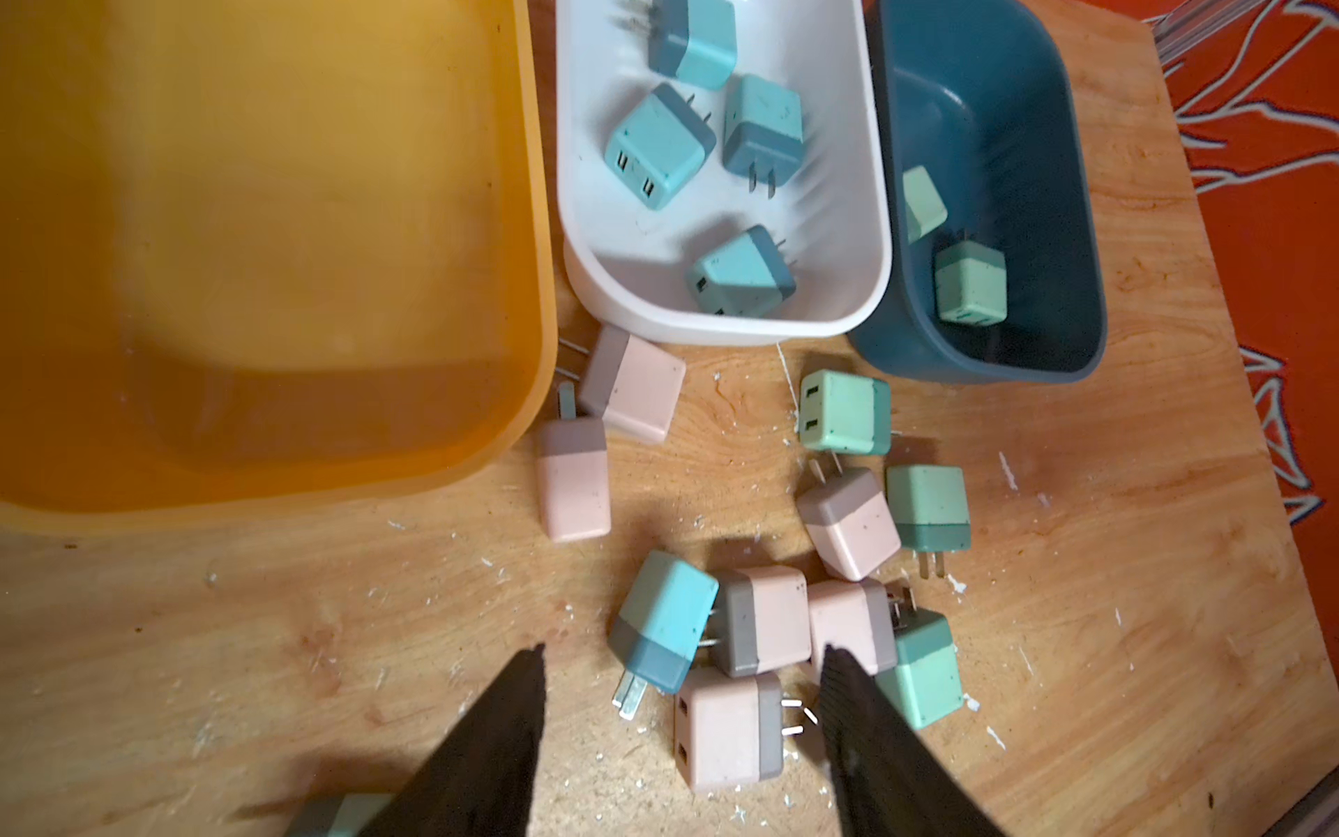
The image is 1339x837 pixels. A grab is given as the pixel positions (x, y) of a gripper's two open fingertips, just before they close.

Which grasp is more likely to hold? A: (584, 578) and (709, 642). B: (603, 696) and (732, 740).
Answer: A

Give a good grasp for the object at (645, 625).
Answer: [[583, 573], [711, 640]]

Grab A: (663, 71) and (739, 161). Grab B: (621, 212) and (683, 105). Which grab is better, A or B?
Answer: B

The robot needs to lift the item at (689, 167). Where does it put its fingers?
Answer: [[614, 113], [697, 205]]

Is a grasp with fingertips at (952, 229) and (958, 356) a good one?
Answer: Yes

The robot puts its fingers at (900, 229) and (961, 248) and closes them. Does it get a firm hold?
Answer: No

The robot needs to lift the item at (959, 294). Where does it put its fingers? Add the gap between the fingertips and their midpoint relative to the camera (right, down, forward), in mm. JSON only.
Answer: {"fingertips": [[948, 236], [966, 349]], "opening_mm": 78, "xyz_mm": [197, -74, 329]}

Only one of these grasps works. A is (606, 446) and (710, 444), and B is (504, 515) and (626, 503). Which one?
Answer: B

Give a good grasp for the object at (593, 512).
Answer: [[507, 486], [619, 475]]

